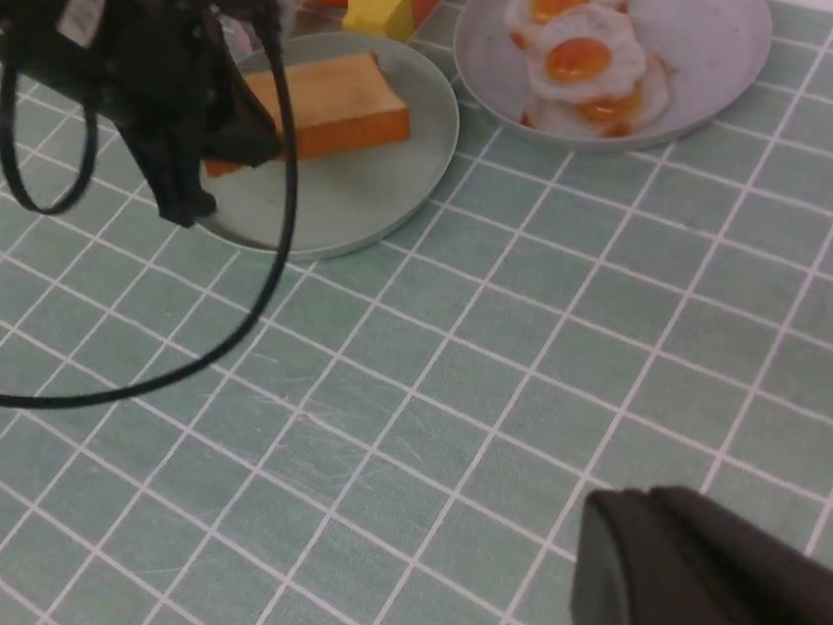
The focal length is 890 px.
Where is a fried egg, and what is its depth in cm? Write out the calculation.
Location: (619, 116)
Edge pixels: (543, 130), (668, 81)
Size in pixels = √((668 - 543)² + (130 - 81)²) = 134 px
Physical size ≈ 8.2 cm
Distance = focal length · physical size / size in pixels = 890 · 8.2 / 134 = 54.5 cm
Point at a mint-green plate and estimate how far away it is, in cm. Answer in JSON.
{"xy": [366, 187], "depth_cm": 55.4}
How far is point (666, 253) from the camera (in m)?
0.490
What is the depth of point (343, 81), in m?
0.548
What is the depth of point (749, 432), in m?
0.426
